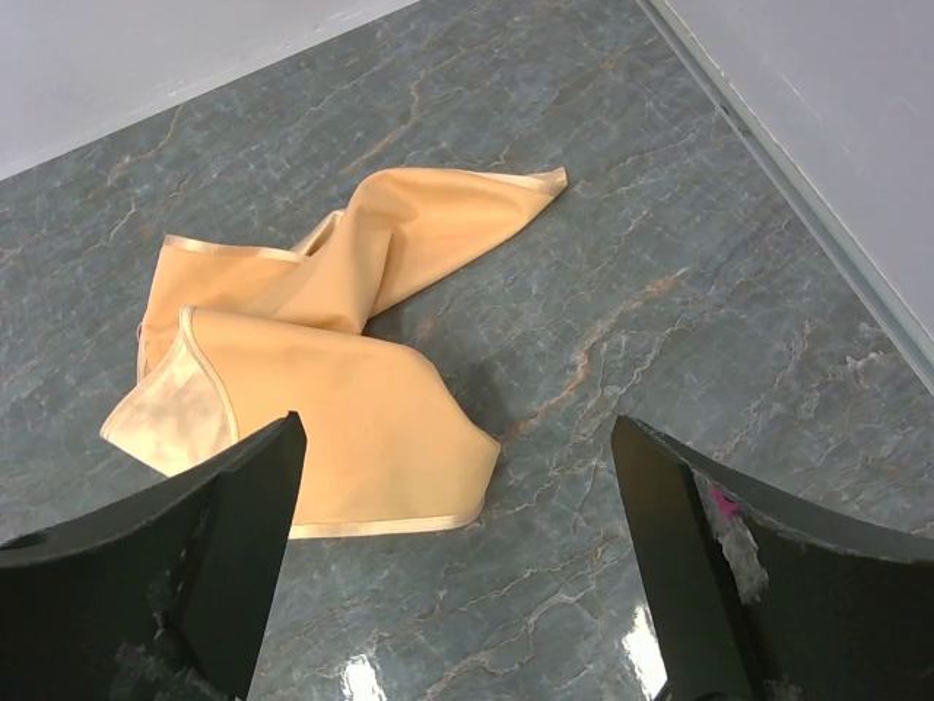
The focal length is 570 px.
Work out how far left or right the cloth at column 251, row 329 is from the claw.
Left 0.126 meters.
